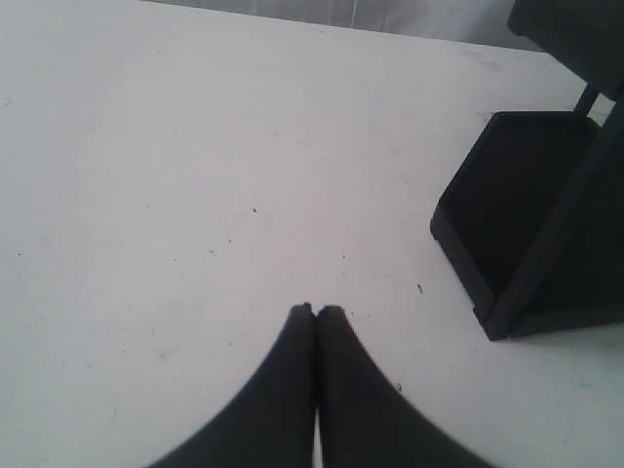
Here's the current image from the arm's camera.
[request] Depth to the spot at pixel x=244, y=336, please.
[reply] Close to 296 millimetres.
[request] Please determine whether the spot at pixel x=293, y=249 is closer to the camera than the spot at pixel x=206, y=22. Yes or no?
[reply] yes
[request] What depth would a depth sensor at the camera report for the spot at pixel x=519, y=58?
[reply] I'd say 705 millimetres.
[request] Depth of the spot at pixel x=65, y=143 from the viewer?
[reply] Maybe 436 millimetres.
